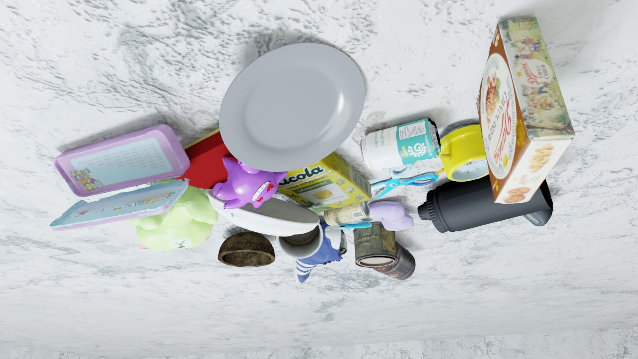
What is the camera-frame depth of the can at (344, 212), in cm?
85.1
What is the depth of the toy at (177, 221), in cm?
78.3
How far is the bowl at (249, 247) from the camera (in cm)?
98.5
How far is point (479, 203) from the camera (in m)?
0.71
